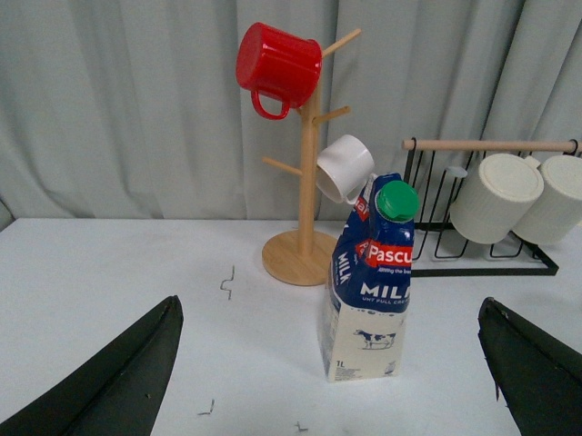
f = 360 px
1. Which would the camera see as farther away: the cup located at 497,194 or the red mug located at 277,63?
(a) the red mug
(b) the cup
b
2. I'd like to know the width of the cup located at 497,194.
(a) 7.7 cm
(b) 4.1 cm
a
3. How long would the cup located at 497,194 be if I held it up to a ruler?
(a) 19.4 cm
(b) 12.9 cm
b
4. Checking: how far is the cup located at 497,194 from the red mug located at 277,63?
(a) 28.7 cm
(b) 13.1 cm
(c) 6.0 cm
a
